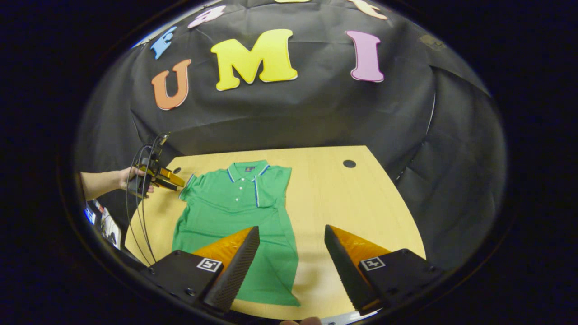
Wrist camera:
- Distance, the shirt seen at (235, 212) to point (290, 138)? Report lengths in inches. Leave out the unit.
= 17.2
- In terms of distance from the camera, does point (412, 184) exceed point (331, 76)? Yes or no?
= Yes
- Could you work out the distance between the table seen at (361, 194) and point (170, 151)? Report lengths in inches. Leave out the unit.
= 42.3
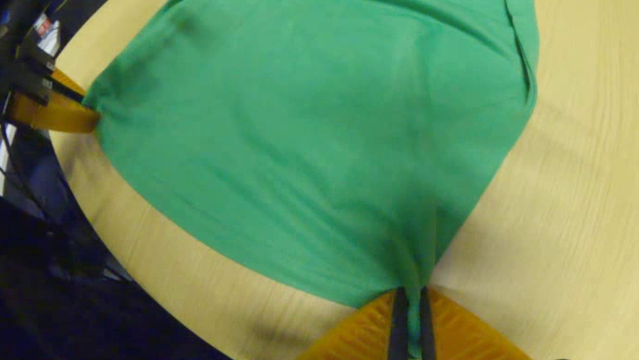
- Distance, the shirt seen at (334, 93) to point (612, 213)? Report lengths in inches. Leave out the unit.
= 7.4
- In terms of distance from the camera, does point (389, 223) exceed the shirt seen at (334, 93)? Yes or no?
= No
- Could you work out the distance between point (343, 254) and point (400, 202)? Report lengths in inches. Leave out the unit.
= 1.6
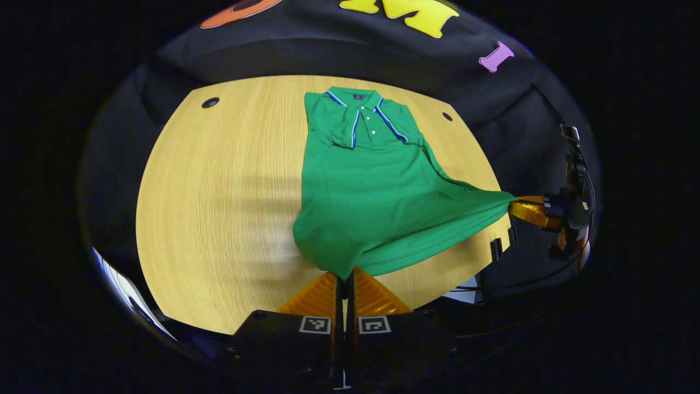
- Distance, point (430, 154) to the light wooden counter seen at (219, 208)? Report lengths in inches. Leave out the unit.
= 19.1
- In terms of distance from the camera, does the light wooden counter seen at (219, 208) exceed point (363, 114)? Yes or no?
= No
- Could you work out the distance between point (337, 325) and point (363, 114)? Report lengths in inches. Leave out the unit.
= 18.6
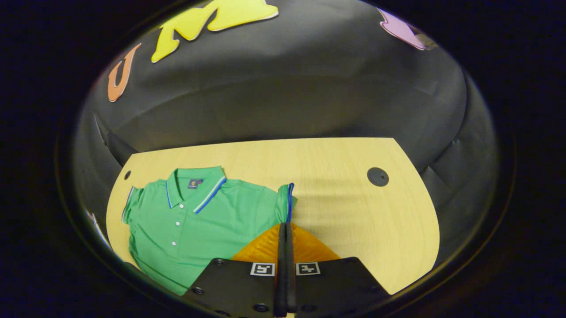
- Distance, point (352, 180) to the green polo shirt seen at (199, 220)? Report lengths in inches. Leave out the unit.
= 12.1
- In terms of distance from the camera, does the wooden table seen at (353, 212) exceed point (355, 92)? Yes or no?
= No
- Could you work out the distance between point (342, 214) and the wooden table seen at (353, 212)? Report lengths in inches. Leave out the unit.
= 0.8
